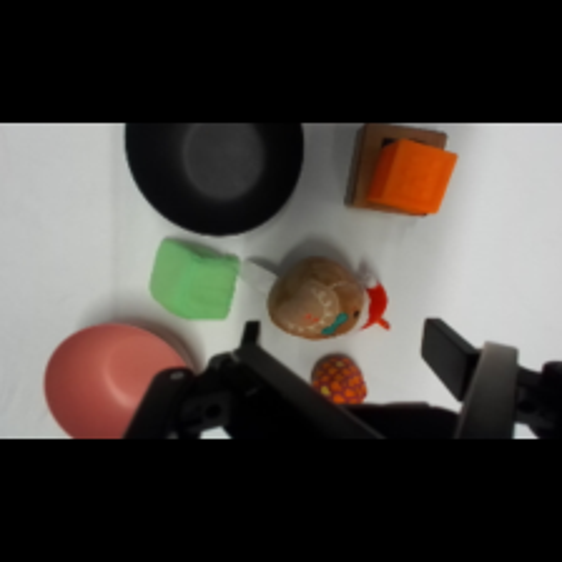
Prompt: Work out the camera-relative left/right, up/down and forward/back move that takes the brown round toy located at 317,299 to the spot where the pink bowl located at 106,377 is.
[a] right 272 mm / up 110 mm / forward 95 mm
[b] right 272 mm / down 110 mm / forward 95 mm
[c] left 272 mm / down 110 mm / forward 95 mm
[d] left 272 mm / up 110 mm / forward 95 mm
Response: c

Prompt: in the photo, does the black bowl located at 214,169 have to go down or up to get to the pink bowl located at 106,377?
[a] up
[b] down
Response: b

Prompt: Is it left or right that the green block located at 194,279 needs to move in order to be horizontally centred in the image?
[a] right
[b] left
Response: a

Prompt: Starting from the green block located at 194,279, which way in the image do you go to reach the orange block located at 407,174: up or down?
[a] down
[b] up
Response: b

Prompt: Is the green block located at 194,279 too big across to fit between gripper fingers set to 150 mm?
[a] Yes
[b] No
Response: b

